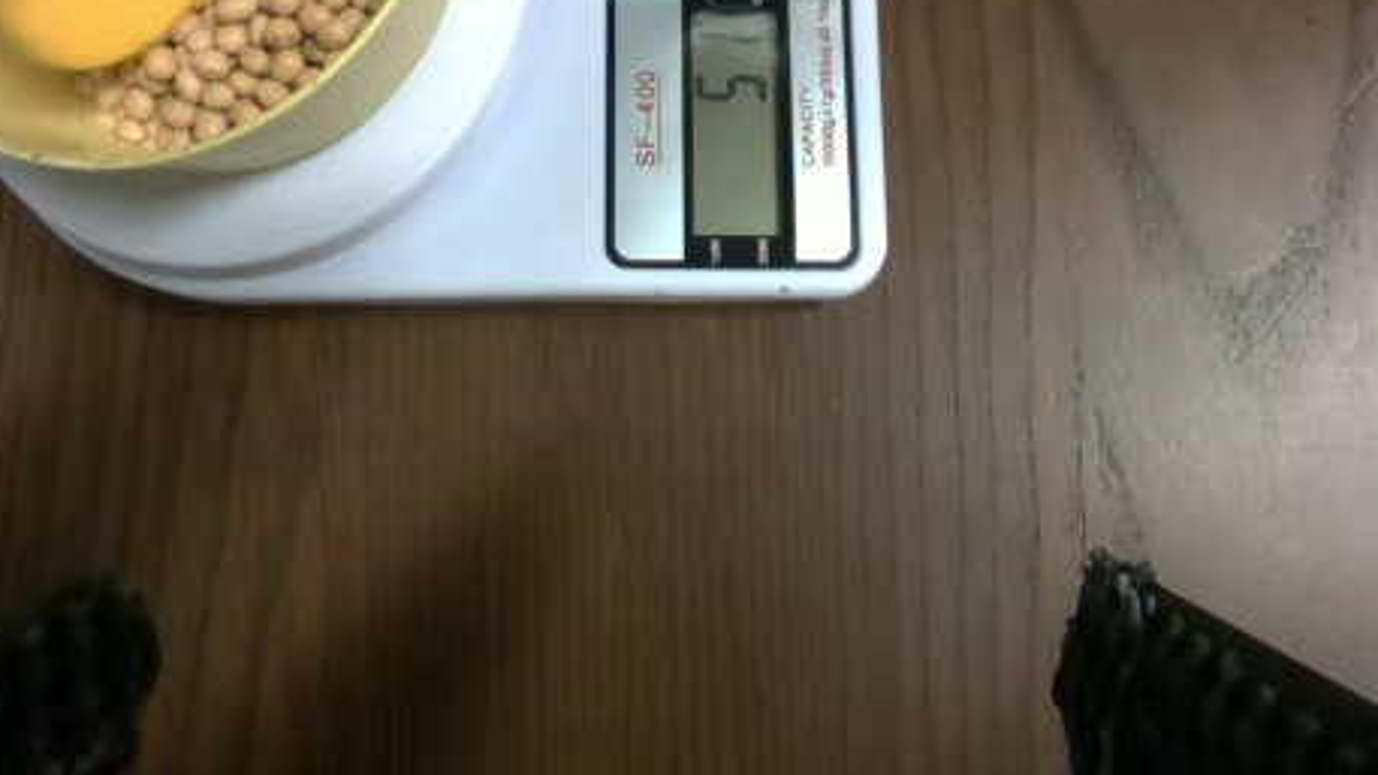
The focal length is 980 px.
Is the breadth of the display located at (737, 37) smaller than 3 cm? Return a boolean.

true

